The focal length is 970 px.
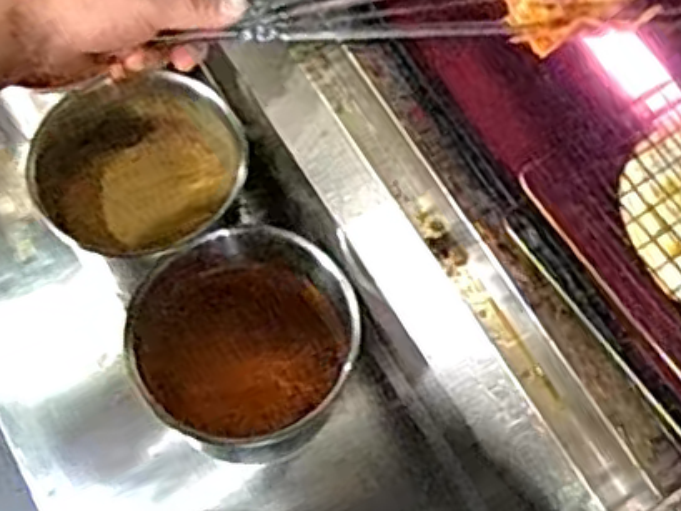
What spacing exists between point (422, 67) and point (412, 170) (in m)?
0.064

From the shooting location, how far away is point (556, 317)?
0.548 m

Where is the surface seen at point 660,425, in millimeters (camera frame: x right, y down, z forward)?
(172, 91, 520)

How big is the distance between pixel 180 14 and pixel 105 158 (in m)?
0.244

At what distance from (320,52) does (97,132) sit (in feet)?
0.748

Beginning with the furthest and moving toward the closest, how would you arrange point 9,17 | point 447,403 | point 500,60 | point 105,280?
point 105,280, point 447,403, point 500,60, point 9,17

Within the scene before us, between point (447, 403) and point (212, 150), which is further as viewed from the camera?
point (212, 150)

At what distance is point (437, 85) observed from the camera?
592mm

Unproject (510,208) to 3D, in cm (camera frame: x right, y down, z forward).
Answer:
(9.9, -2.7, 56.2)

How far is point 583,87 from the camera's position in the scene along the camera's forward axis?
57.7cm

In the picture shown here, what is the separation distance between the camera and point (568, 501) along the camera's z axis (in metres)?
0.557

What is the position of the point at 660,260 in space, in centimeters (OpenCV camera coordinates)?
(16.5, 0.3, 50.0)

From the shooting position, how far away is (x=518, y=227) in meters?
0.560

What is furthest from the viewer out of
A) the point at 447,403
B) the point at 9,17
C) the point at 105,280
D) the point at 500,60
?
the point at 105,280

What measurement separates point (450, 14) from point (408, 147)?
88 mm

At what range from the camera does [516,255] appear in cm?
55.8

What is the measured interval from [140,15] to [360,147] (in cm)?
16.2

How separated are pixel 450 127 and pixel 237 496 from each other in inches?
12.64

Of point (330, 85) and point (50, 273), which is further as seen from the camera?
point (50, 273)

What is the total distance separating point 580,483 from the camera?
55.3cm

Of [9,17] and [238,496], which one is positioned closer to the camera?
[9,17]

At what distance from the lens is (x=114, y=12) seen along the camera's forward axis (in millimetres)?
545

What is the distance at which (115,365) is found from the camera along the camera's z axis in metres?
0.775
